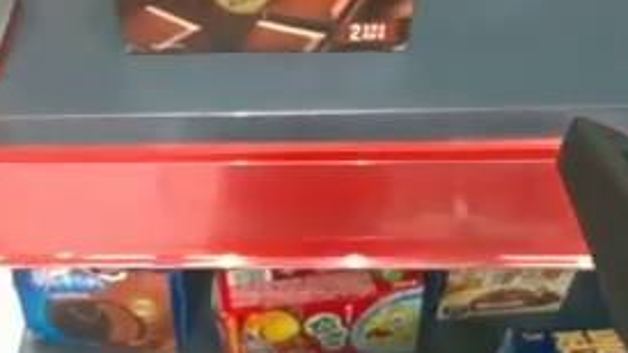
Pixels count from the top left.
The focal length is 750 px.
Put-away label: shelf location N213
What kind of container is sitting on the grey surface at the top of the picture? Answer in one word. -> Box
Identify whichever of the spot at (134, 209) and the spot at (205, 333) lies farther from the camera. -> The spot at (205, 333)
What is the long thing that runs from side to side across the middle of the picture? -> It is a shiny red rail.
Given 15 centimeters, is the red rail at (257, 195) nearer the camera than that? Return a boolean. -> False
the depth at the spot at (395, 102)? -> 22.3 centimeters
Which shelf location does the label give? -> The label gives shelf location N213.
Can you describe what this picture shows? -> It shows a blurry close-up of shelves with a red front edge and colourful food packages above and below it, with a dark gripper part at the right.
